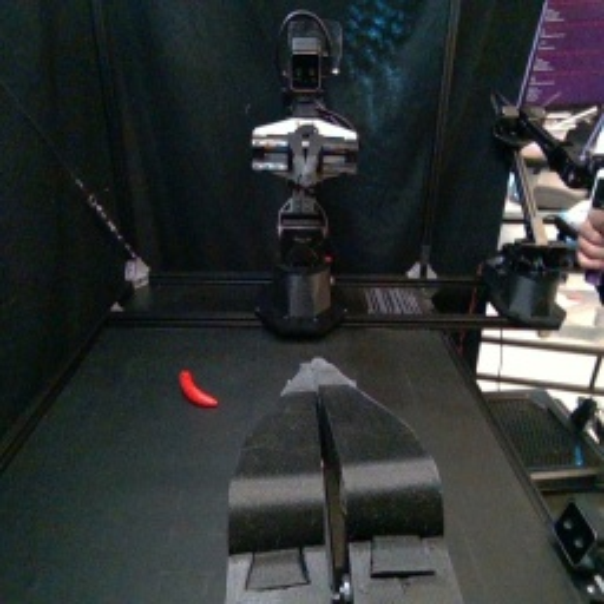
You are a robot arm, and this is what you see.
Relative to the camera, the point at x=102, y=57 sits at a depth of 84.5 centimetres.
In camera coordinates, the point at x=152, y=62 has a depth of 89.6 centimetres.
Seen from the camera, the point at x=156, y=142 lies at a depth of 95.1 centimetres.
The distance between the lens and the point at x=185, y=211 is 100.0 centimetres.
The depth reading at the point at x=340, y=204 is 98.8 centimetres.
